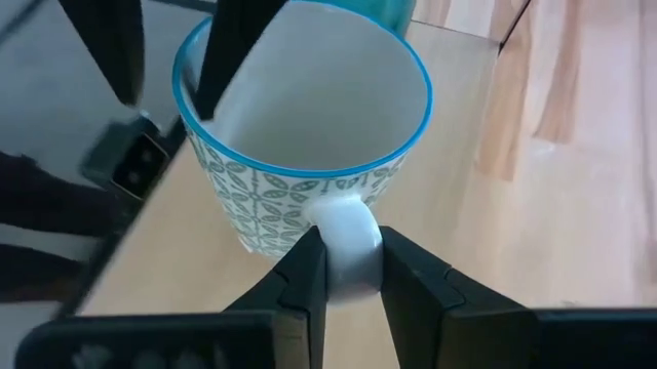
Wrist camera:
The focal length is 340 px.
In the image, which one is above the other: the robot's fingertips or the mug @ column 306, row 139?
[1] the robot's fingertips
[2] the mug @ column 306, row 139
2
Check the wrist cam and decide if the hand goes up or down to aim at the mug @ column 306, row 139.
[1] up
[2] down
1
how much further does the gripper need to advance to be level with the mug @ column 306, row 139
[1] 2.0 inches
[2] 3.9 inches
1
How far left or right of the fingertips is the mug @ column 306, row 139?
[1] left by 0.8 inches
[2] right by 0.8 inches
1
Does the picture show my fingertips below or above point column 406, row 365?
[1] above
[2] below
1
